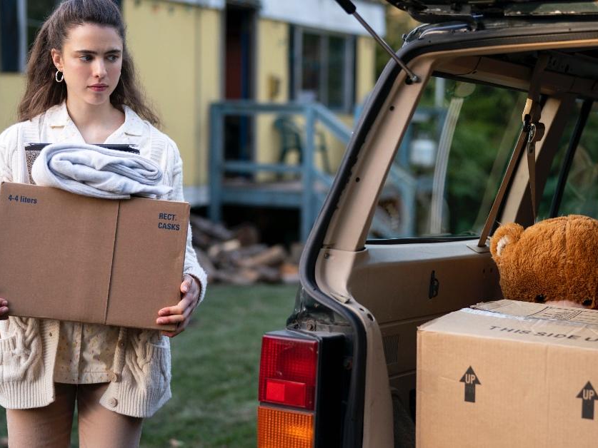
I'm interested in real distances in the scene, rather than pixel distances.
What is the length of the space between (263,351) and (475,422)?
1.92 feet

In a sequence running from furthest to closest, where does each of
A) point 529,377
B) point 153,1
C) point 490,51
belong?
point 153,1
point 490,51
point 529,377

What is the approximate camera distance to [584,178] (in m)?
4.70

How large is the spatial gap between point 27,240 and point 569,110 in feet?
8.07

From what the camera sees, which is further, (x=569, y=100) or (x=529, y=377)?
(x=569, y=100)

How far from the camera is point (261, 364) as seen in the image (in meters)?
2.62

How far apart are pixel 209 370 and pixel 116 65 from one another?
4.43 metres

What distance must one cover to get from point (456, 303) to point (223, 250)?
889 cm

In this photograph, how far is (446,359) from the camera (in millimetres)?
2452

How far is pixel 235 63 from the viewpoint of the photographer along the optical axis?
601 inches

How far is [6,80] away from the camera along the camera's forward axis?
10356 millimetres

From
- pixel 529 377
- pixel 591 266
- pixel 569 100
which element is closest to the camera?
pixel 529 377

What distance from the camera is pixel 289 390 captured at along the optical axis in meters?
2.55

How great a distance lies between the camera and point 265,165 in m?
13.7

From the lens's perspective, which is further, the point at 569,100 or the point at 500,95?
the point at 500,95

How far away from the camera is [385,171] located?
279 centimetres

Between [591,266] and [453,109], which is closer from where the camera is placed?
[591,266]

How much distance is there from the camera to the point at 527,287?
10.7 feet

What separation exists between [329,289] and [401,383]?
1.44 ft

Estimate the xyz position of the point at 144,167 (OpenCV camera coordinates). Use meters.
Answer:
(-0.42, -0.15, 2.67)

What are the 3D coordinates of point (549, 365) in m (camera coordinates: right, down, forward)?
(0.60, 0.34, 2.30)

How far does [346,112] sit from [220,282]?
281 inches

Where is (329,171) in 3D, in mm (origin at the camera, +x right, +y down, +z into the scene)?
(490, -838, 15565)
